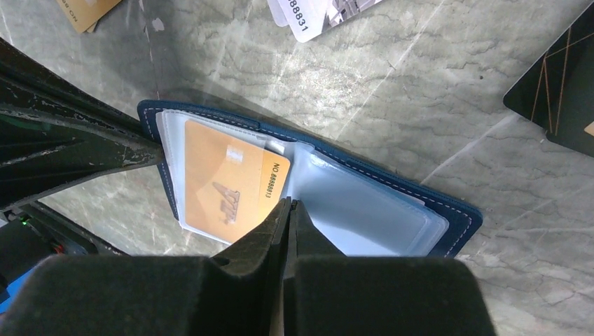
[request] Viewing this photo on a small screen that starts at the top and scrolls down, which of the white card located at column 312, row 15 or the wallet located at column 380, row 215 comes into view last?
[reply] the wallet
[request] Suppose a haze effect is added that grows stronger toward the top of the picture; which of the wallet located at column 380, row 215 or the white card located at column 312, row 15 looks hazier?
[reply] the white card
